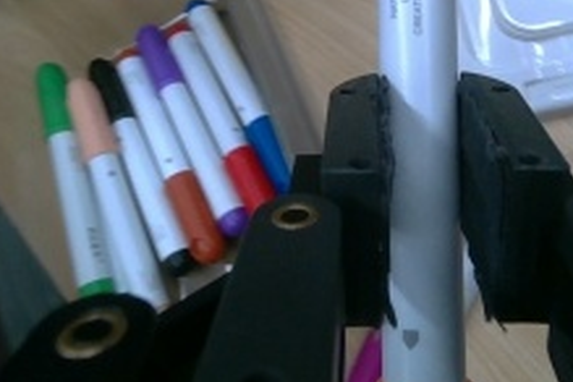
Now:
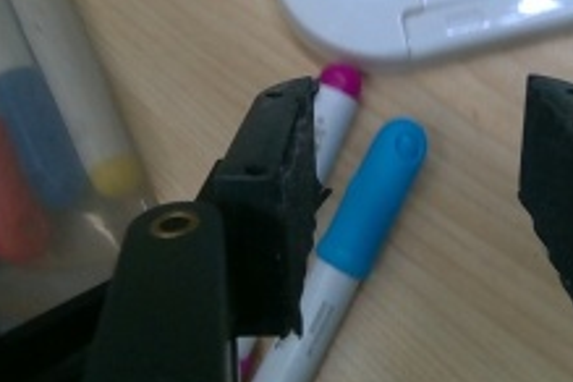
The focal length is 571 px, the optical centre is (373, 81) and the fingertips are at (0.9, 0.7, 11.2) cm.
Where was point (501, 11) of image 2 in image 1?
out of view
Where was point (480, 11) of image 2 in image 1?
out of view
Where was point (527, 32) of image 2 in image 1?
out of view
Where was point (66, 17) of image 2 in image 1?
[292, 83]
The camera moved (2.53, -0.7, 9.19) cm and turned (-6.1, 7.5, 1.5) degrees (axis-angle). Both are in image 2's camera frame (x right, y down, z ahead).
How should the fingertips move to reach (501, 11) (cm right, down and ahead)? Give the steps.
Same point in image 1: out of view, so can't triangulate
Depth ≈ 18.1 cm
Right of the camera = (x - centre x) * depth / focal length = (501 - 373) * 18.1 / 571 = 4.1 cm
Down from the camera = (y - centre y) * depth / focal length = (11 - 81) * 18.1 / 571 = -2.2 cm
From the fingertips = (right, down, depth) - fingertips = (4.1, -2.2, 18.1) - (0.9, 0.7, 11.2) = (3.2, -2.9, 6.9) cm
Between the fingers? no
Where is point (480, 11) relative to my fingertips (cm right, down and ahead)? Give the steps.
Same point in image 1: out of view, so can't triangulate
Depth ≈ 18.1 cm
Right of the camera = (x - centre x) * depth / focal length = (480 - 373) * 18.1 / 571 = 3.4 cm
Down from the camera = (y - centre y) * depth / focal length = (11 - 81) * 18.1 / 571 = -2.2 cm
From the fingertips = (right, down, depth) - fingertips = (3.4, -2.2, 18.1) - (0.9, 0.7, 11.2) = (2.5, -2.9, 6.9) cm
Between the fingers? no
